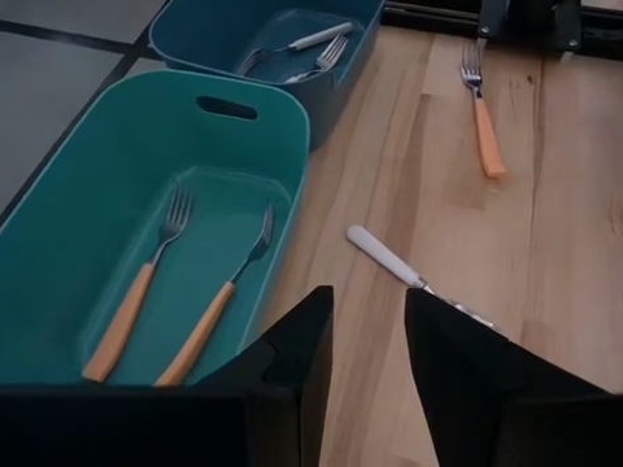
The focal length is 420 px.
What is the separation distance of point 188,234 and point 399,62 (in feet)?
1.107

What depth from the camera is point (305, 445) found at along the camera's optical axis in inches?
2.54

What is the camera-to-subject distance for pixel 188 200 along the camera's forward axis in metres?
0.447

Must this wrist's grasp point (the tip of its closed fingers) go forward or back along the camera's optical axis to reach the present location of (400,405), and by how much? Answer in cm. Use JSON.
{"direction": "forward", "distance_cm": 23.0}

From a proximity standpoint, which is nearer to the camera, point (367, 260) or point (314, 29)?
point (367, 260)

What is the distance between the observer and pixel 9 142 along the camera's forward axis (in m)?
1.698

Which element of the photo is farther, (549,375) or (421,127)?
(421,127)

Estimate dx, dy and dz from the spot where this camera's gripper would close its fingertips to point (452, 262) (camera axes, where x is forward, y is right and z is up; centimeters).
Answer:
(28.6, 11.8, -0.8)

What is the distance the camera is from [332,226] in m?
0.425

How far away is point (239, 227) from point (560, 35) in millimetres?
450

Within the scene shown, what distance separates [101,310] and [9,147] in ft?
5.457

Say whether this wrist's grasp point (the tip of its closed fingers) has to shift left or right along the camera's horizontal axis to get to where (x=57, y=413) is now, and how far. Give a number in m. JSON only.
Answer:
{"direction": "left", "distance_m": 0.038}

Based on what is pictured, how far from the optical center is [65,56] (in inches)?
75.79

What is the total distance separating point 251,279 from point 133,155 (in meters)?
0.162

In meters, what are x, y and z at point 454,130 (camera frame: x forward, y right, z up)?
(0.472, 0.165, 0.118)

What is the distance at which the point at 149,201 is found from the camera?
0.439 m

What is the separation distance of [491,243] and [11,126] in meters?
1.959

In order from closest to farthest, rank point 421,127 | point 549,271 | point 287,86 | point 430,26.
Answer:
point 287,86, point 549,271, point 421,127, point 430,26

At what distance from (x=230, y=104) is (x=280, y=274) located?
6.41 inches

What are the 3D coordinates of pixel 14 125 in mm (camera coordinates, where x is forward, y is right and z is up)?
(1740, -1175, 431)

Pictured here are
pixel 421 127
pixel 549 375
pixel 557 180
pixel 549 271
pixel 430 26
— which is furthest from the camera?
pixel 430 26

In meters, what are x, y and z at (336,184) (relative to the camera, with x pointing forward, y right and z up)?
(0.449, 0.028, 0.052)

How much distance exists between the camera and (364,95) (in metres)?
0.509

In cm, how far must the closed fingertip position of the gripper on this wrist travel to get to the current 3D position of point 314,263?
29.8

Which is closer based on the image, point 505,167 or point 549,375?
point 549,375

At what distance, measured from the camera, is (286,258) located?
1.352ft

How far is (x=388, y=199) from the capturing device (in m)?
0.435
